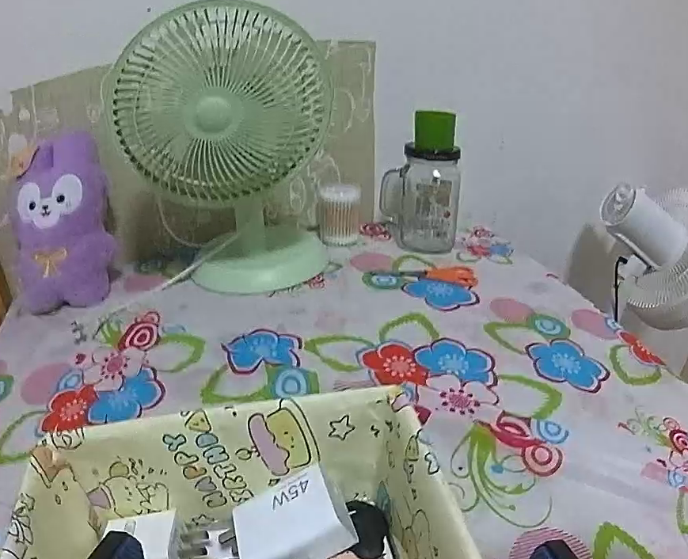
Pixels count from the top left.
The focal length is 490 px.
| the purple plush near (62, 219) vs the key near (374, 552) farther | The purple plush |
| direct distance the white fan near (671, 259)–the purple plush near (62, 219) | 94.0 cm |
| distance from the spot at pixel (555, 226) to the cotton-swab jar near (339, 215) | 47.1 cm |
| 3D dist the green desk fan near (220, 140) to the key near (374, 552) | 36.7 cm |
| distance the spot at pixel (323, 534) to the spot at pixel (473, 496) | 12.9 cm |
| the green desk fan near (220, 140) depth estimate | 43.2 cm |
